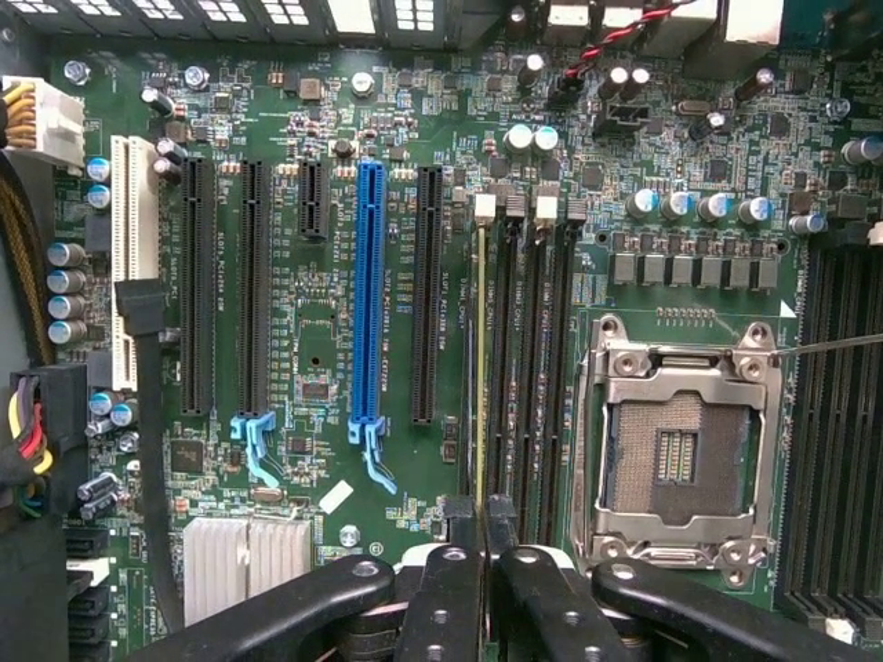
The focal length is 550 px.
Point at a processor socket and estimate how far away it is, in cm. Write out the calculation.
Location: (679, 419)
Edges: (576, 444), (776, 456)
Size in pixels = √((776 − 576)² + (456 − 444)²) = 200 px
Real size ≈ 7.8 cm
Depth = focal length × real size ÷ size in pixels = 550 × 7.8 ÷ 200 = 21.4 cm
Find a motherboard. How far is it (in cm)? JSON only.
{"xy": [451, 275], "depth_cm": 20.1}
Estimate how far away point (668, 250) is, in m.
0.20
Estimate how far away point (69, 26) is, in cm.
18.8
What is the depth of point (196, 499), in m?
0.21
